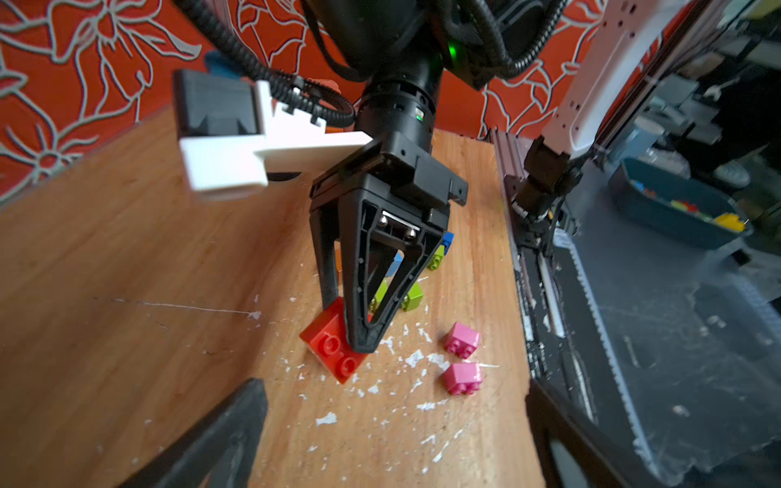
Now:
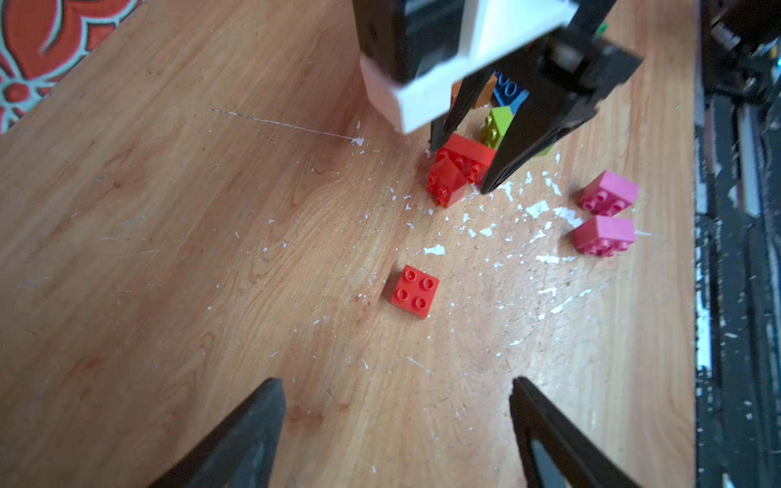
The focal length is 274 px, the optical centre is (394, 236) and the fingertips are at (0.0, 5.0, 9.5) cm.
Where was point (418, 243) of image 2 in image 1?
[310, 415]
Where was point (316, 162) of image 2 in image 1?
[209, 342]
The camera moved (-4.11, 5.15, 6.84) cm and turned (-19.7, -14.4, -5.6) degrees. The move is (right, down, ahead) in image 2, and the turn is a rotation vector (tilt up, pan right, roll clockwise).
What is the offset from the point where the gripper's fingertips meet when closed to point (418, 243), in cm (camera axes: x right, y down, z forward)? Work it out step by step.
Same point in image 1: (310, 415)
Lens distortion: small, but non-square pixels can throw off triangulation
Estimated depth ≈ 25.8 cm
Right of the camera = (x - centre x) * depth / focal length = (418 - 394) * 25.8 / 274 = 2.3 cm
Down from the camera = (y - centre y) * depth / focal length = (243 - 236) * 25.8 / 274 = 0.7 cm
From the fingertips = (right, down, depth) - fingertips = (2.3, 0.7, 25.8) - (0.0, 5.0, 9.5) = (2.3, -4.3, 16.3) cm
Between the fingers? no
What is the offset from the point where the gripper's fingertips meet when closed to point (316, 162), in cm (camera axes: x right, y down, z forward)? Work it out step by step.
Same point in image 1: (209, 342)
Lens distortion: small, but non-square pixels can throw off triangulation
Estimated depth ≈ 28.8 cm
Right of the camera ≈ -8.3 cm
Down from the camera ≈ -7.3 cm
From the fingertips = (right, down, depth) - fingertips = (-8.3, -7.3, 28.8) - (0.0, 5.0, 9.5) = (-8.3, -12.3, 19.3) cm
Between the fingers? no
